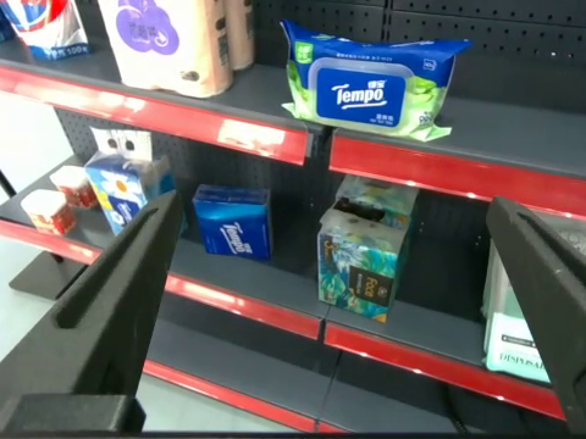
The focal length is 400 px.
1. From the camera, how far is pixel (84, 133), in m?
Around 1.129m
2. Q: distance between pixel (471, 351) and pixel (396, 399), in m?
Around 0.388m
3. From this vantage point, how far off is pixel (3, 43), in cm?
Around 72.9cm
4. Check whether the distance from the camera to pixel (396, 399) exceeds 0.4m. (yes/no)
Yes
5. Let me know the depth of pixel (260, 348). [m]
Around 1.131m
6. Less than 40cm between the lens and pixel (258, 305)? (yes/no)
No
